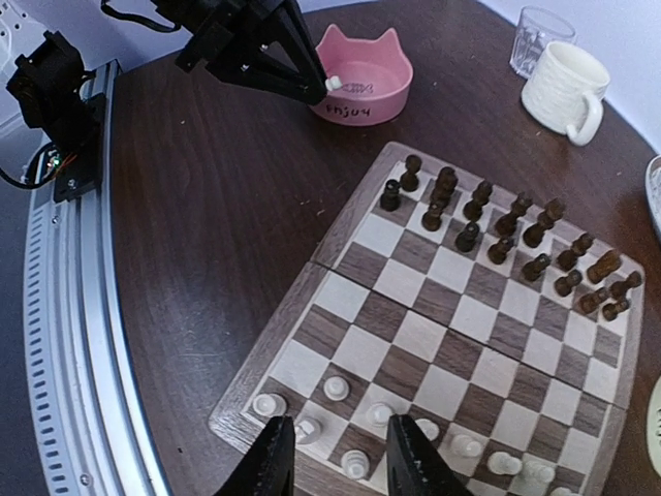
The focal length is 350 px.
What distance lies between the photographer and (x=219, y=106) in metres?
0.39

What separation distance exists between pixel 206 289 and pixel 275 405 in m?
0.12

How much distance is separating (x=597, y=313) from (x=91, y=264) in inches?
18.25

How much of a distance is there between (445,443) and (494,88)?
0.42 metres

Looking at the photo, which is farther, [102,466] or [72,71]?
[72,71]

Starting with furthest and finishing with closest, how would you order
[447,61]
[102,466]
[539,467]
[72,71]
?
[447,61]
[72,71]
[102,466]
[539,467]

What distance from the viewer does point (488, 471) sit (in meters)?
0.18

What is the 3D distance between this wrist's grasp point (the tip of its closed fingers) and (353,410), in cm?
12.9

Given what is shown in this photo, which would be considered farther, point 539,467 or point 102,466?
point 102,466

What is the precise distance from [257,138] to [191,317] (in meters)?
0.20

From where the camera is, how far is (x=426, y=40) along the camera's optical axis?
46.1 cm

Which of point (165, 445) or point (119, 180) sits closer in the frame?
point (165, 445)

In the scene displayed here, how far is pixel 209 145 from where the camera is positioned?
356 millimetres

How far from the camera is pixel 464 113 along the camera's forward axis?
14.84 inches

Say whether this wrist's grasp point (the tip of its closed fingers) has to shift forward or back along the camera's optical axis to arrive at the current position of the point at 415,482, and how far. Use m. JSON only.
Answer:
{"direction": "back", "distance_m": 0.029}

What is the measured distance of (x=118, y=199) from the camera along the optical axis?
0.33 m

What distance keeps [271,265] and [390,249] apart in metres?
0.10

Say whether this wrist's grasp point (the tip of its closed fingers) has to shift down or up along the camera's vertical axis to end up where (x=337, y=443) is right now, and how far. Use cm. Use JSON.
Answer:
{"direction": "down", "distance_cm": 7.2}

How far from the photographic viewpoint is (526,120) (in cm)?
37.5

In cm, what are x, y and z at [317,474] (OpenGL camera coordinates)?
(-1.2, -14.5, -18.9)

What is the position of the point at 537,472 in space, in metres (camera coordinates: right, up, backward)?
(0.139, -0.157, -0.179)

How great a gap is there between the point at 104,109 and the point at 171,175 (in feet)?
0.69

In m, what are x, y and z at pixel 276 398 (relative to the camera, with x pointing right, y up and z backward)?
(-0.038, -0.099, -0.209)

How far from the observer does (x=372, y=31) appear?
473mm

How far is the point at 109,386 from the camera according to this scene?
0.23 metres

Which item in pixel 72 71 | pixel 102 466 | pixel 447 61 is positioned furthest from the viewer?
pixel 447 61

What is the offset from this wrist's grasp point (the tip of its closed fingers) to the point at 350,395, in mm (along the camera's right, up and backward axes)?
(8, -43, -122)
